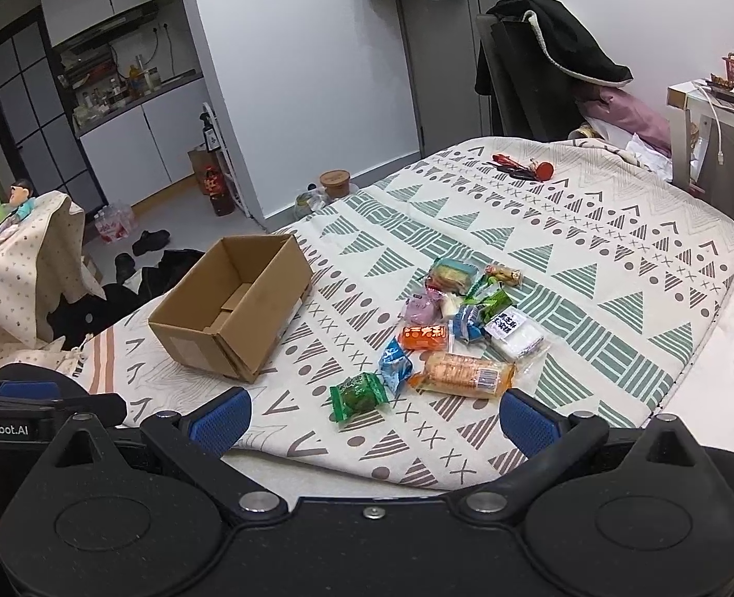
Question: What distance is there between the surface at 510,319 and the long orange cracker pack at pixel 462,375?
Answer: 98 mm.

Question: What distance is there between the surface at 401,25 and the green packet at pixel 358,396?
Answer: 1821 mm.

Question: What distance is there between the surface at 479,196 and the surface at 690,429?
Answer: 547 mm.

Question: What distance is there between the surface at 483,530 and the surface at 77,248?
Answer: 1157 mm.

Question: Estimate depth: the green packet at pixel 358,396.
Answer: 383 mm.

